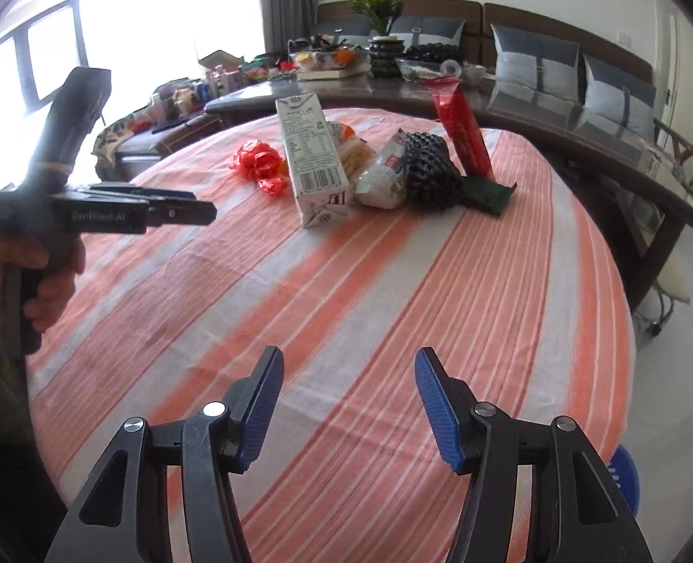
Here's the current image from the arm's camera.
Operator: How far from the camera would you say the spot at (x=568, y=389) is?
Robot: 0.114 meters
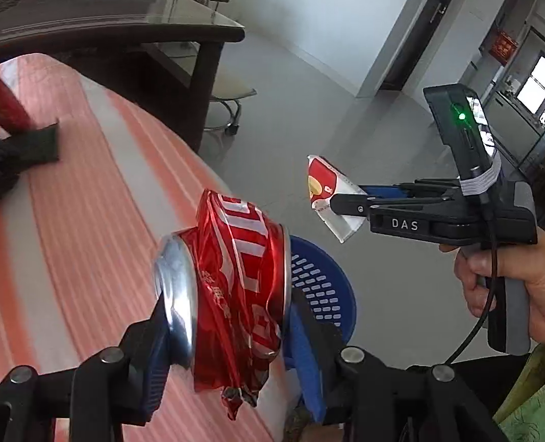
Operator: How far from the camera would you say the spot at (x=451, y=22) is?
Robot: 2.314 meters
